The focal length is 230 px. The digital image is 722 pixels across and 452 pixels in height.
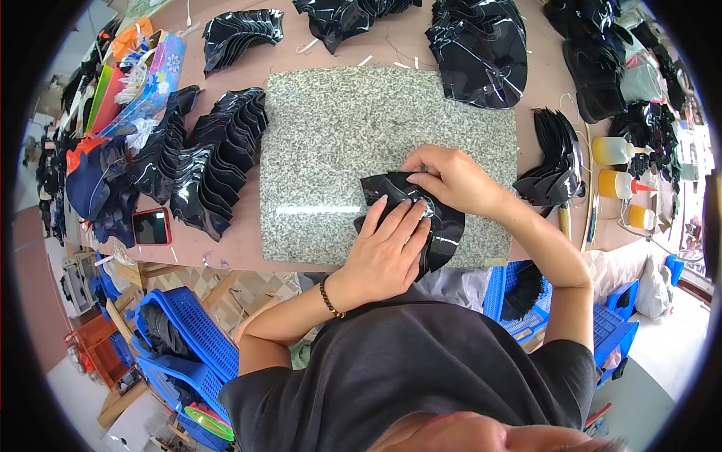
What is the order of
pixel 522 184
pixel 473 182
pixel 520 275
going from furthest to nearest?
1. pixel 520 275
2. pixel 522 184
3. pixel 473 182

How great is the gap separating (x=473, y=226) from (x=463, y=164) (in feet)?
0.40

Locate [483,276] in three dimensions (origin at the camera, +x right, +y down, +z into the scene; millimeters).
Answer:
(236, 100, 418)

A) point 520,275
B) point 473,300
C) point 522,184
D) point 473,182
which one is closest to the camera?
point 473,182

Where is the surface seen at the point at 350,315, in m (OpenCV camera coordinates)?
(-0.022, 0.123, 0.308)

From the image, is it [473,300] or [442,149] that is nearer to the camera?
[442,149]

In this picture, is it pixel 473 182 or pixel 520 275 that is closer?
pixel 473 182

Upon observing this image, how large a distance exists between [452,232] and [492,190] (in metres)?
0.09

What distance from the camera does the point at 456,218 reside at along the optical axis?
0.32m

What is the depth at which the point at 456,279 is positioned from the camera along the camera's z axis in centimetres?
38.3

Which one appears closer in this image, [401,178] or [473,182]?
[473,182]

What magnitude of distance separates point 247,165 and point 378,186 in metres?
0.20

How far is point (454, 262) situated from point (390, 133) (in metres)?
0.21

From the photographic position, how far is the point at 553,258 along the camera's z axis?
0.23 metres

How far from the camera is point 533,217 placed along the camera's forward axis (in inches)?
9.27

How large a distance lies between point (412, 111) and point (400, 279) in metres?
0.23

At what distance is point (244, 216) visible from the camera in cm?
35.5

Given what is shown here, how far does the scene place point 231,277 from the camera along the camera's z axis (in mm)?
872

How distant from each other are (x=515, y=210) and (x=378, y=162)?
0.19 m

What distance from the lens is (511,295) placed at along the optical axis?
773 millimetres

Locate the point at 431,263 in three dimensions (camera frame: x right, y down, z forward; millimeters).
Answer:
(95, 53, 324)

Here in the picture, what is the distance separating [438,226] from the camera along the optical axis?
12.41 inches

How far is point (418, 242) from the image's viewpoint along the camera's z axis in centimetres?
29.0
